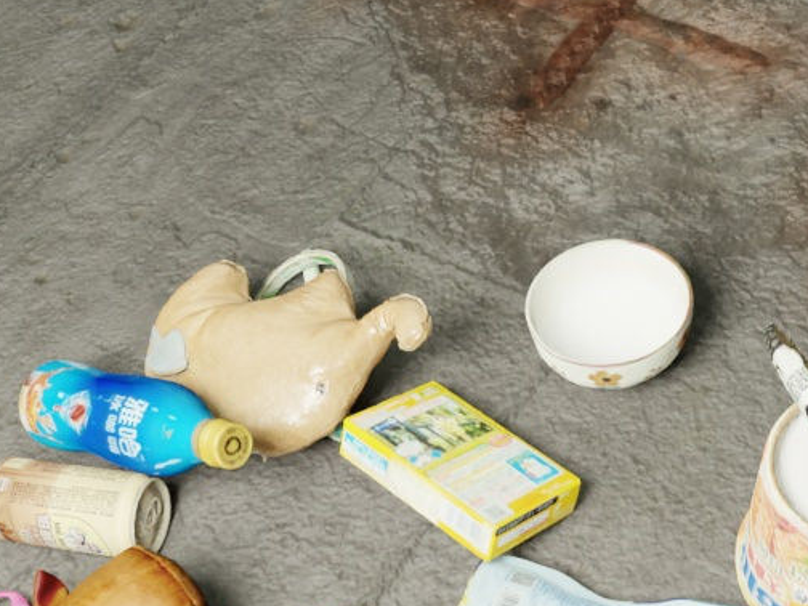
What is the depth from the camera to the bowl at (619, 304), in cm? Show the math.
Opposite edges: (524, 313), (693, 313)
True size across the view ≈ 11.7 cm
Apparent size = 693 - 524 = 169 px
Focal length ≈ 1470 px
Distance from the camera = focal length · true size / apparent size = 1470 · 11.7 / 169 = 101.8 cm
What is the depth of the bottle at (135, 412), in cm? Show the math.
Opposite edges: (21, 388), (252, 451)
True size across the view ≈ 16.0 cm
Apparent size = √((252 - 21)² + (451 - 388)²) = 239 px
Distance from the camera = focal length · true size / apparent size = 1470 · 16.0 / 239 = 98.4 cm
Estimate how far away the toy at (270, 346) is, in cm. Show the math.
Opposite edges: (149, 335), (430, 335)
True size across the view ≈ 19.3 cm
Apparent size = 430 - 149 = 281 px
Distance from the camera = focal length · true size / apparent size = 1470 · 19.3 / 281 = 101.0 cm
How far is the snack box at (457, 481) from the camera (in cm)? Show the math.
Opposite edges: (366, 408), (545, 529)
True size across the view ≈ 14.2 cm
Apparent size = √((545 - 366)² + (529 - 408)²) = 216 px
Distance from the camera = focal length · true size / apparent size = 1470 · 14.2 / 216 = 96.6 cm
